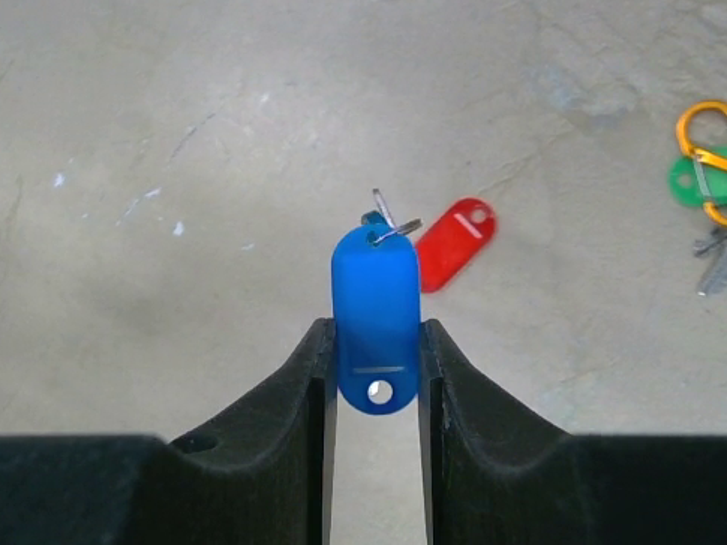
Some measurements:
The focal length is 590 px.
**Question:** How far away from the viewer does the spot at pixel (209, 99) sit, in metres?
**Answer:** Approx. 0.276 metres

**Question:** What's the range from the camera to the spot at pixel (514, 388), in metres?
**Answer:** Approx. 0.258 metres

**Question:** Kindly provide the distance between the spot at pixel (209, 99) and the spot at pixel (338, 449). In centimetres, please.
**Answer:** Approx. 17.7 centimetres

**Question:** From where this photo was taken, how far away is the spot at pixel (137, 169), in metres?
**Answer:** Approx. 0.290 metres

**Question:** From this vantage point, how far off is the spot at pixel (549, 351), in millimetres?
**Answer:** Approx. 252 millimetres

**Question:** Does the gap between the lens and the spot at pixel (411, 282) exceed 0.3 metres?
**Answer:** No

